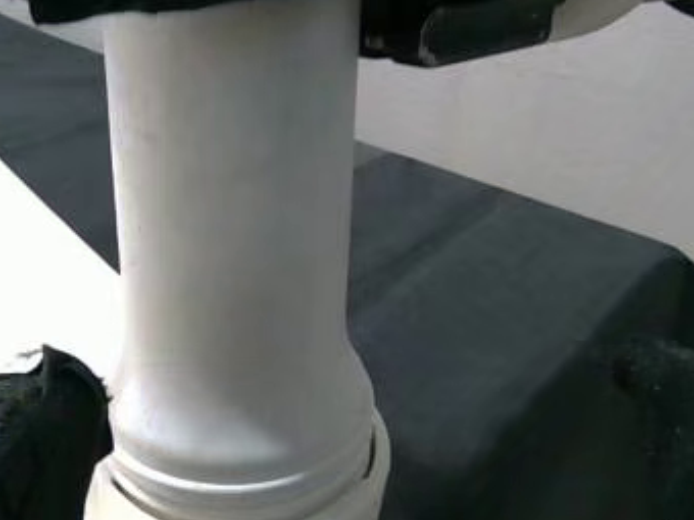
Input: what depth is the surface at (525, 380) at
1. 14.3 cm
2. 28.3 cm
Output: 2
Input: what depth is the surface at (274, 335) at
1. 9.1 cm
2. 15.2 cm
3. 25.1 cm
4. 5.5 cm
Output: 2
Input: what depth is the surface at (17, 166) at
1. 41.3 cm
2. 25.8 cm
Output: 1
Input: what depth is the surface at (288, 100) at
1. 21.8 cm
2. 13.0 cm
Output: 2
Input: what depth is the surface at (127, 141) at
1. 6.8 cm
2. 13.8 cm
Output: 2
